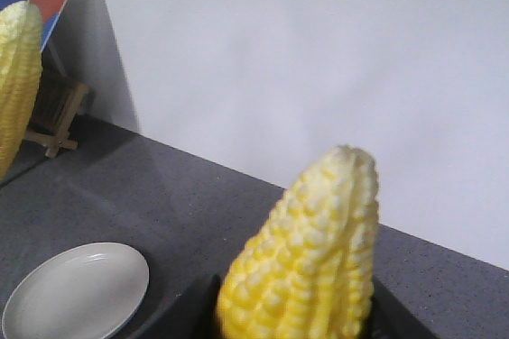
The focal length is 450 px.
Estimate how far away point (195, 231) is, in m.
0.77
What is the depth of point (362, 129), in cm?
65.8
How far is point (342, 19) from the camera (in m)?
0.60
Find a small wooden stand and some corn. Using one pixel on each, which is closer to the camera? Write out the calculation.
Small wooden stand: at (60, 93), depth ≈ 104.3 cm
Corn: at (293, 305), depth ≈ 9.4 cm
Comparison: 9.4 < 104.3
Closer: corn
